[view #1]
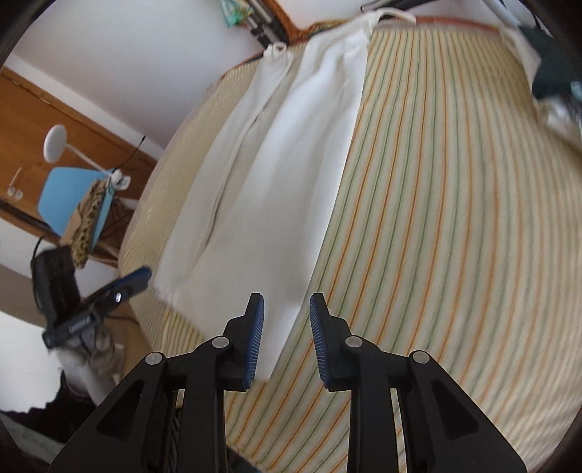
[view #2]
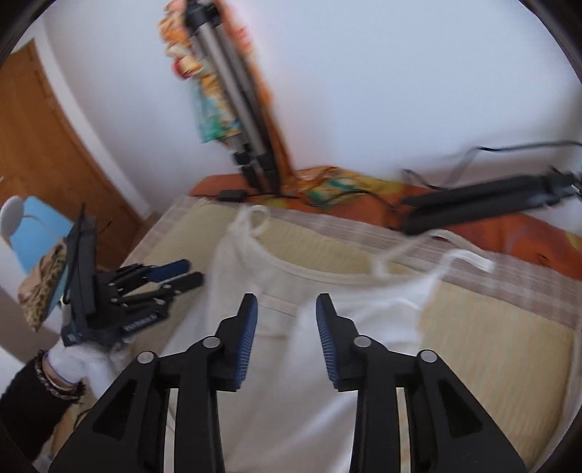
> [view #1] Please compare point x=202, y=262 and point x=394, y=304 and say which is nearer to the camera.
Point x=394, y=304 sits closer.
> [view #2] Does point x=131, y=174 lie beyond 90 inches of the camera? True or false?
false
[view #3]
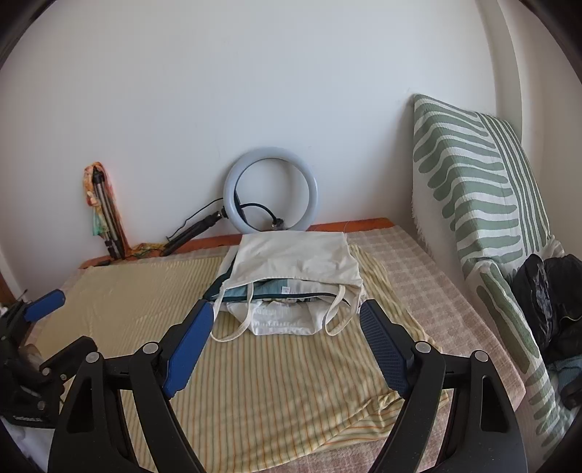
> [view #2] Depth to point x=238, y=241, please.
Roughly 11 inches.
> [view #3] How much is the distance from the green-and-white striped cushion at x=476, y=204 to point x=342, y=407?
Straight line: 21 inches.
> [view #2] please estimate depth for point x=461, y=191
The depth is 7 inches.
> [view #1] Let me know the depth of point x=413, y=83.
The camera is 5 inches from point x=413, y=83.
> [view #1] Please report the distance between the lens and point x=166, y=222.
It's 11 inches away.
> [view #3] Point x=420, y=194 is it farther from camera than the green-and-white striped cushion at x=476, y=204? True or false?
true
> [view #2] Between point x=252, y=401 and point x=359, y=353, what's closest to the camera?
point x=359, y=353
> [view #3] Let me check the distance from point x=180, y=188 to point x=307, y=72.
Somewhere around 19 inches.
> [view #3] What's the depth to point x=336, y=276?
16 inches from the camera.
